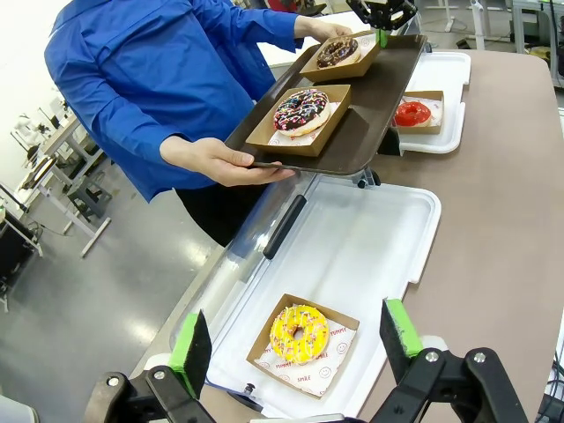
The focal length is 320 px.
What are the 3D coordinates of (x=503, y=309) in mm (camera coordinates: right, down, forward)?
(331, 140, 380)

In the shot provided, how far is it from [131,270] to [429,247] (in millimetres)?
2321

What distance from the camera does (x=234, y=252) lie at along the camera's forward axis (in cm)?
61.6

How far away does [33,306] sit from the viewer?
103.24 inches

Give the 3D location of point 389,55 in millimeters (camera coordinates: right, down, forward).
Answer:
(201, -299, 521)

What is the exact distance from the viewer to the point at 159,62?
0.622 m

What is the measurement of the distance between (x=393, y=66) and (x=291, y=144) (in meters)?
0.243

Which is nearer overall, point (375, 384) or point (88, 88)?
point (375, 384)

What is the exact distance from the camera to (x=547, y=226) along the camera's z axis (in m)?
0.412

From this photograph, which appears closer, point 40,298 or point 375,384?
point 375,384

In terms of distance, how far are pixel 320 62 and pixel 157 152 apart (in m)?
0.349

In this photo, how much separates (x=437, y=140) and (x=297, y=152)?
1.149 feet

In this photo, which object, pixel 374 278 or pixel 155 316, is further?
pixel 155 316

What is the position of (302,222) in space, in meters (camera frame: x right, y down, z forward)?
(0.043, 0.013, 0.641)

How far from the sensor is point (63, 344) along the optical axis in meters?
2.057

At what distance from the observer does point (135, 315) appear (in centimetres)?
197.5

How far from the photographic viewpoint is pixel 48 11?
3283mm

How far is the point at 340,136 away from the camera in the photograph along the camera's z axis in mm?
451

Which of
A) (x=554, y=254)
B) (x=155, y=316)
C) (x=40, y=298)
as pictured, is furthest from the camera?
(x=40, y=298)

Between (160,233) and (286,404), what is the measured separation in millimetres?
2232

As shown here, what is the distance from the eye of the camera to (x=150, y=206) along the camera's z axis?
9.008 feet

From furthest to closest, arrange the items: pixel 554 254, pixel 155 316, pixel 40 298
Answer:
pixel 40 298
pixel 155 316
pixel 554 254

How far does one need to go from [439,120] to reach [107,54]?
73.6 cm
